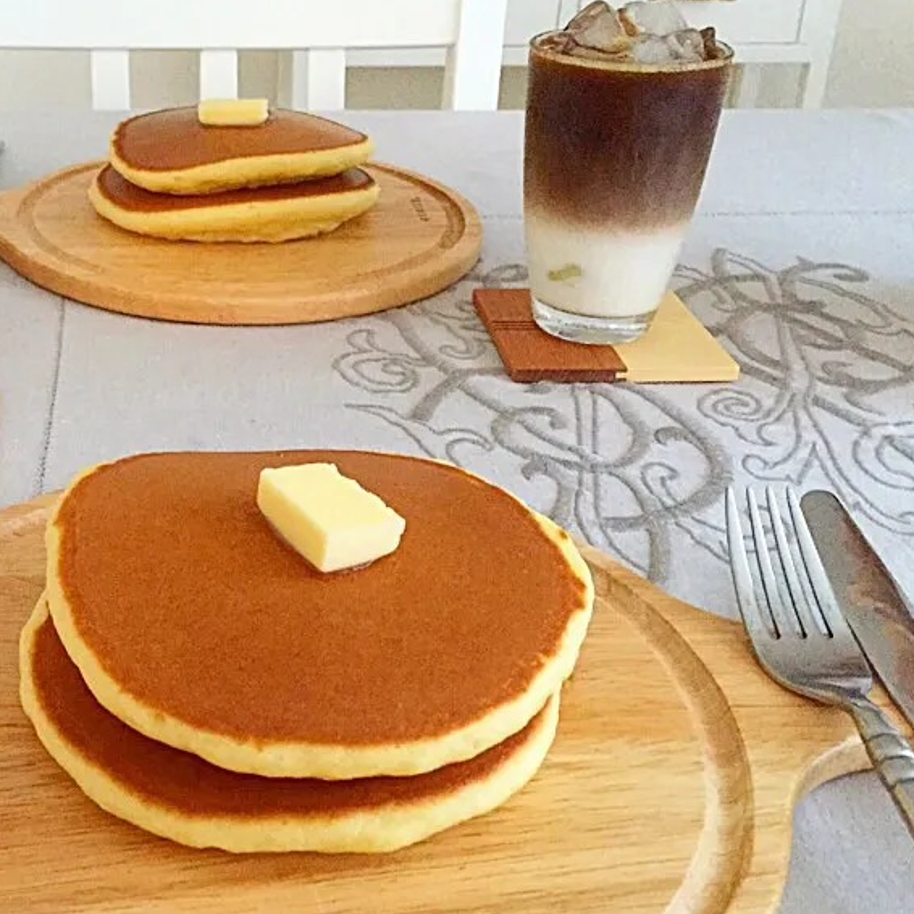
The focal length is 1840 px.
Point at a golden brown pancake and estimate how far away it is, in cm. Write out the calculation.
Position in the image: (304, 630)
Endpoints: (47, 586), (580, 640)
Size in the image = sqrt((580 - 47)**2 + (640 - 586)**2) = 536 px
Actual size ~ 13.6 cm
Distance = focal length * actual size / size in the image = 1840 * 13.6 / 536 = 46.7 cm
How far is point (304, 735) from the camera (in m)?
0.439
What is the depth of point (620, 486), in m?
0.604
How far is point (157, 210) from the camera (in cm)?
75.7
